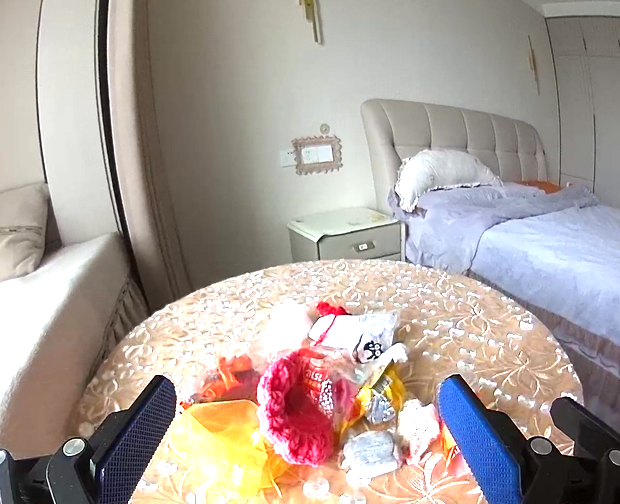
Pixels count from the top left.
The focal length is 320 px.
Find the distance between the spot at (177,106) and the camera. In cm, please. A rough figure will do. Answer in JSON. {"estimate_cm": 131}
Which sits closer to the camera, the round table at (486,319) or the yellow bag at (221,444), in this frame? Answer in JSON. {"estimate": "yellow bag"}
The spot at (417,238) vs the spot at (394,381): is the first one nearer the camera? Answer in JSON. {"estimate": false}
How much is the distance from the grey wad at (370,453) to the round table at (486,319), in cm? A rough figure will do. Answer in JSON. {"estimate_cm": 36}
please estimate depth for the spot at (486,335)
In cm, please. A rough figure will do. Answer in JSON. {"estimate_cm": 45}
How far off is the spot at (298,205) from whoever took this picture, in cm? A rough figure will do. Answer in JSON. {"estimate_cm": 169}
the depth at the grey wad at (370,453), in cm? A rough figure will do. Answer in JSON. {"estimate_cm": 24}
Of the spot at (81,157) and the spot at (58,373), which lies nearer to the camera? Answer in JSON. {"estimate": "spot at (58,373)"}
